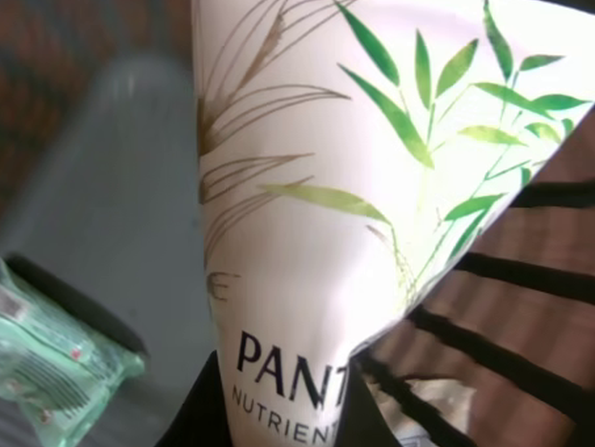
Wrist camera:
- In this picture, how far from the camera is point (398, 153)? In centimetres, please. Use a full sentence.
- Relative to the camera, point (398, 153) sits at a depth of 7.0 centimetres.
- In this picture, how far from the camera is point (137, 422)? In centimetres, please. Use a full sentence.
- Relative to the camera, point (137, 422) sits at a depth of 32.3 centimetres.
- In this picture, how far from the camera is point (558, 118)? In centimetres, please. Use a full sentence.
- Relative to the camera, point (558, 118) sits at a depth of 8.3 centimetres.
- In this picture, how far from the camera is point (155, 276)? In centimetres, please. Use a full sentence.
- Relative to the camera, point (155, 276) sits at a depth of 32.1 centimetres.
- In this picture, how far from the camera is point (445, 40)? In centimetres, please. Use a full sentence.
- Relative to the camera, point (445, 40) sits at a depth of 7.3 centimetres.
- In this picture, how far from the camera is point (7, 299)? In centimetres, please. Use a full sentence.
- Relative to the camera, point (7, 299) sits at a depth of 28.1 centimetres.
